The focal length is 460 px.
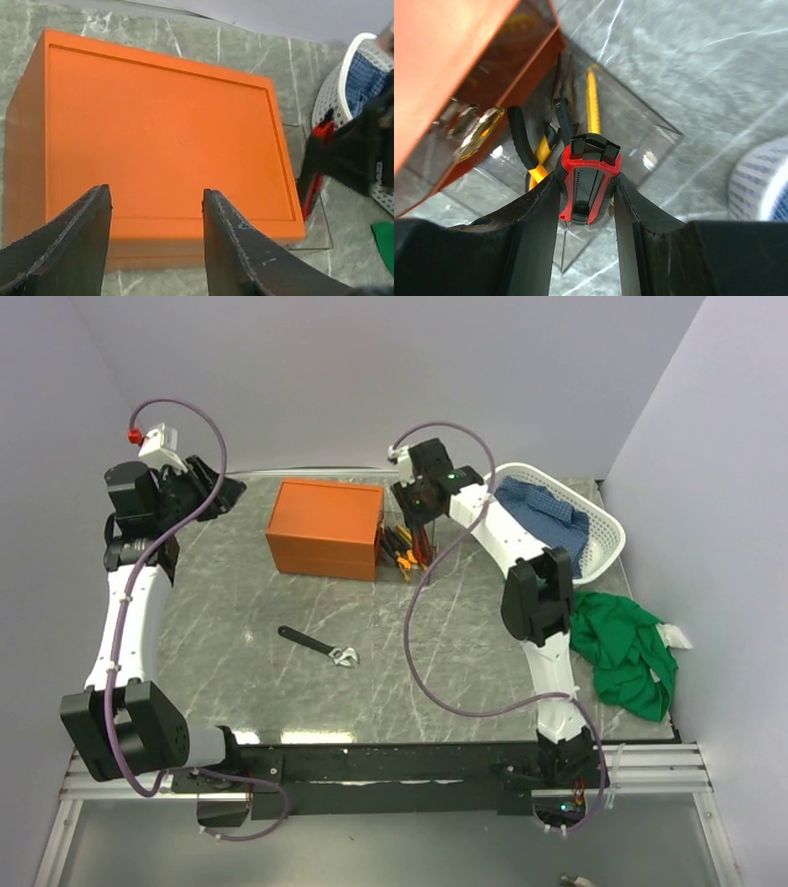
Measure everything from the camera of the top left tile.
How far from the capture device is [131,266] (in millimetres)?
443

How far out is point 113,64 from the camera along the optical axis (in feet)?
1.21

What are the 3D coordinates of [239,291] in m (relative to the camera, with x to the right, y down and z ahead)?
(0.007, 0.023, 0.074)

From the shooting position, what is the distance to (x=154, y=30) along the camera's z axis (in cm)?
61.2

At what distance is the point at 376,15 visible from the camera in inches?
31.66

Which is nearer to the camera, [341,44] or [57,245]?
[57,245]

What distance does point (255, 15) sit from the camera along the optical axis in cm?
73.2

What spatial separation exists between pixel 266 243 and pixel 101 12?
1.749 ft

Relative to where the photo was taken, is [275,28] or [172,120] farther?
[275,28]

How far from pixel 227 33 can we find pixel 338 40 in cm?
26.7

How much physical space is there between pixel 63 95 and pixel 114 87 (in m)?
0.04

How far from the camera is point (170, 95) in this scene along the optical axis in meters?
0.39

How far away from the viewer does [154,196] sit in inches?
13.42

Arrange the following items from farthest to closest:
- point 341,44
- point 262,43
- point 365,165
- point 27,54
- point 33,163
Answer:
point 341,44
point 262,43
point 27,54
point 365,165
point 33,163

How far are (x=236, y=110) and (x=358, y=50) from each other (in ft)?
1.37

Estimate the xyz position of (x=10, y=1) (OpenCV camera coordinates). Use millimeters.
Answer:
(-213, -167, 507)

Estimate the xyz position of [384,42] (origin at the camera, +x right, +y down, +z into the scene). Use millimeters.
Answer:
(155, -87, 383)

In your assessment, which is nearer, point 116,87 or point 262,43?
point 116,87

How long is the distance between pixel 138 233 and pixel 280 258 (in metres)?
0.24

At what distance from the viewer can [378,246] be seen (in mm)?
688

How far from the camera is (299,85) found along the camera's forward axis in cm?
73.8

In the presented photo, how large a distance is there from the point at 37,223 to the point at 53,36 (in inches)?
5.58

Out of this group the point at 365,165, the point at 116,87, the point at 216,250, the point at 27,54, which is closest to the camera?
the point at 216,250
